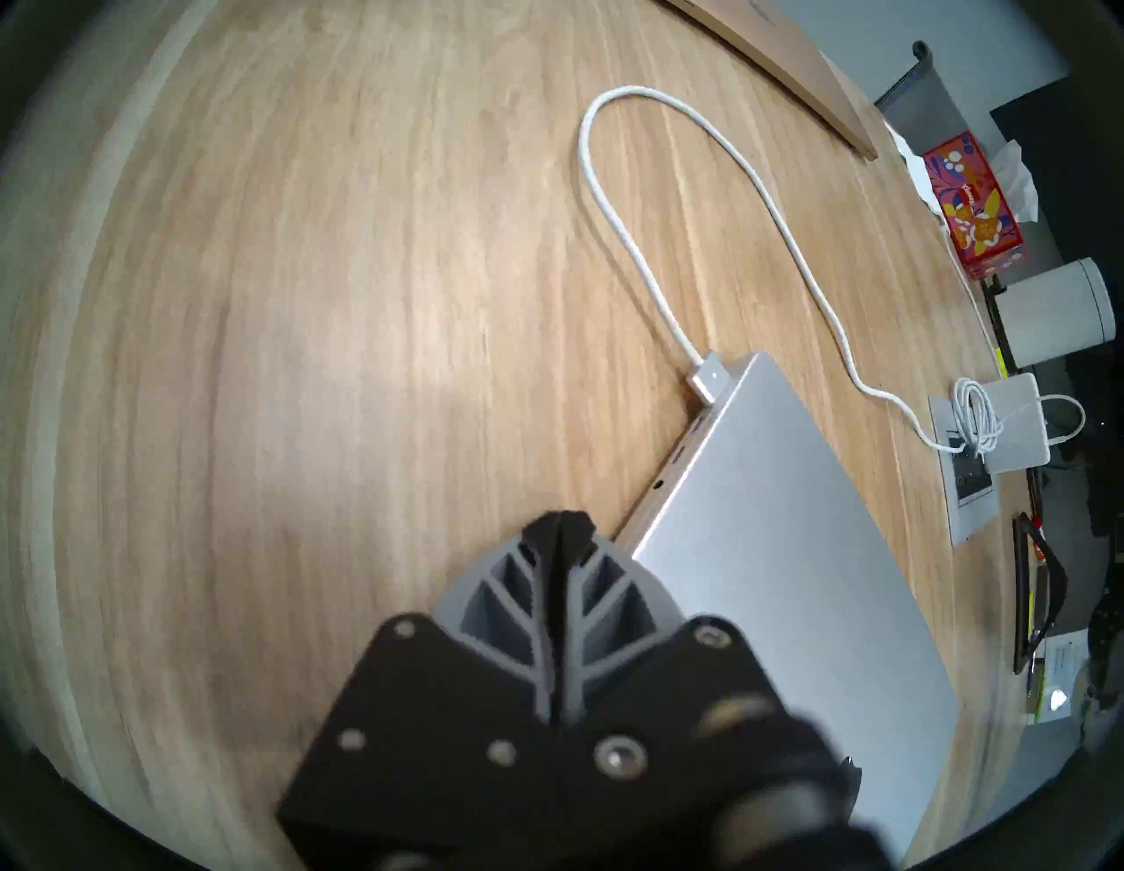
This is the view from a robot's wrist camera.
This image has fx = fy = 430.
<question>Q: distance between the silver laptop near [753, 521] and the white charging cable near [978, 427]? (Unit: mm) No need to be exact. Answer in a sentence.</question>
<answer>The 3D distance between the silver laptop near [753, 521] and the white charging cable near [978, 427] comes to 376 millimeters.</answer>
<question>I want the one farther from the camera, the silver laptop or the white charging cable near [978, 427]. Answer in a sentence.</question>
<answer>Of the silver laptop and the white charging cable near [978, 427], the camera is farther from the white charging cable.</answer>
